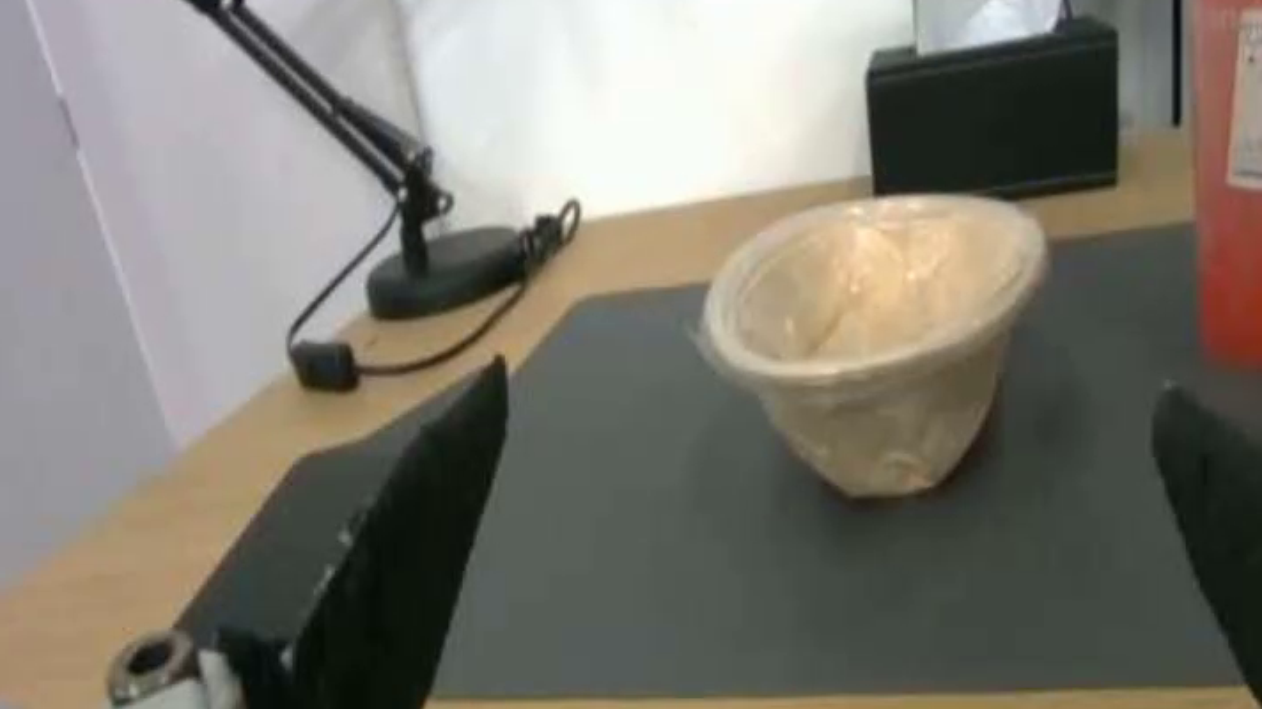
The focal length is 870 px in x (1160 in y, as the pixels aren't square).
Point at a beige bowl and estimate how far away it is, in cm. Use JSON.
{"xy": [864, 314], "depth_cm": 46.2}
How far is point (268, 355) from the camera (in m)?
1.01
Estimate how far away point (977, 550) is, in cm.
34.2
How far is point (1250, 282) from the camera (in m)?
0.40
